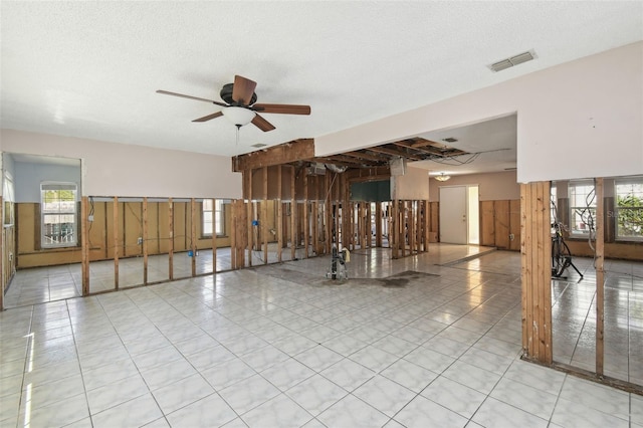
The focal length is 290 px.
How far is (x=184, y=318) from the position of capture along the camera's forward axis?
13.7 ft

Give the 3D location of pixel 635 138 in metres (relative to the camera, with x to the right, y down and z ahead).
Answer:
(2.65, -0.64, 2.45)

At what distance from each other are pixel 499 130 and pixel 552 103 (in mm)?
2291

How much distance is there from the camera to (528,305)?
302cm

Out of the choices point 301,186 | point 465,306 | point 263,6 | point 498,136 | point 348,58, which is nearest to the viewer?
point 263,6

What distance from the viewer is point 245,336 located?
3557mm

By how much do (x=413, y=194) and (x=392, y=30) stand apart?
744cm

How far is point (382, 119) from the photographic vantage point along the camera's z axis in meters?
4.53

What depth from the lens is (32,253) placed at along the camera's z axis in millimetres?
7801

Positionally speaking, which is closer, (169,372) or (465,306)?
(169,372)

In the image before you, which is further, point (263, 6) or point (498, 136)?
point (498, 136)

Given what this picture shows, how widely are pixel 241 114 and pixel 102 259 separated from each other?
8.59 metres

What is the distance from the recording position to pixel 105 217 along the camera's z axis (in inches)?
349

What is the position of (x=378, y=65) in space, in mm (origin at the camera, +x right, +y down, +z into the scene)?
(564, -1472, 2887)

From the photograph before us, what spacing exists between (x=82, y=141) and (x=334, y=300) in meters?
5.51

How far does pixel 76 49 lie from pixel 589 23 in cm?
421

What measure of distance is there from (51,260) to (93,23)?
8.69m

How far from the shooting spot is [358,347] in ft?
10.6

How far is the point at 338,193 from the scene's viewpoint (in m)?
10.2

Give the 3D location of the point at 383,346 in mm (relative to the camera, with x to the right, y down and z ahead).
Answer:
(691, 1476, 3248)

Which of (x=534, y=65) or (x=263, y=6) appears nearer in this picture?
(x=263, y=6)

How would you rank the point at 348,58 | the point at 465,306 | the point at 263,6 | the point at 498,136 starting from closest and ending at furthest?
1. the point at 263,6
2. the point at 348,58
3. the point at 465,306
4. the point at 498,136

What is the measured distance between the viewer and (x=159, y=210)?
9.89 m
